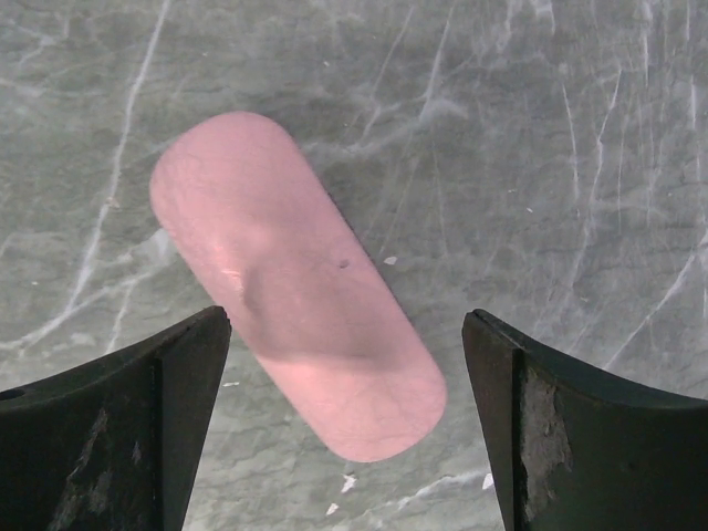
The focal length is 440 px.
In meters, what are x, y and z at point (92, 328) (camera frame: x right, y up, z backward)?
(-0.118, -0.029, -0.189)

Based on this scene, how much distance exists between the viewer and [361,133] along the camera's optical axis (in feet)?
0.653

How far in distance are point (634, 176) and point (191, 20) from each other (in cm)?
22.7

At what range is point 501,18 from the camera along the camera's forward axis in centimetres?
20.4

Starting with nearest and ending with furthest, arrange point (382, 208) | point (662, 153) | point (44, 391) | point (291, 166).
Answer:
point (44, 391) → point (291, 166) → point (382, 208) → point (662, 153)

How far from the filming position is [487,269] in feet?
0.718

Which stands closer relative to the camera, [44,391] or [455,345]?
[44,391]

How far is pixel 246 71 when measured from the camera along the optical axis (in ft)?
0.613

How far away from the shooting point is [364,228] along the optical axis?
0.673 feet

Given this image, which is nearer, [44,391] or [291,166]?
[44,391]

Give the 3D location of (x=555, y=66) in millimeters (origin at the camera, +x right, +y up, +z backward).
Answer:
(95, 96, -212)

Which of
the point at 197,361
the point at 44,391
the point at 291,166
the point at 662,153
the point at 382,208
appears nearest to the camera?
the point at 44,391

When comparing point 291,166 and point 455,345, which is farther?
point 455,345

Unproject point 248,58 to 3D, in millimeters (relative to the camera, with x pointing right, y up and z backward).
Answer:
(-49, 88, -186)

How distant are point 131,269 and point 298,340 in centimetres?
8.3

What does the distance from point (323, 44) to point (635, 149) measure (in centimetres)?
16.8

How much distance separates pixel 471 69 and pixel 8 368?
0.247 meters

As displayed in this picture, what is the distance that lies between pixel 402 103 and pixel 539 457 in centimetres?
16.2

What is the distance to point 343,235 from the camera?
0.168m

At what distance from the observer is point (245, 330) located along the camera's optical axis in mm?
170

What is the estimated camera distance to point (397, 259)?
8.26 inches

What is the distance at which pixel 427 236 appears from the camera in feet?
0.692

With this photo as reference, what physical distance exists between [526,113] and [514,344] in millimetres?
151
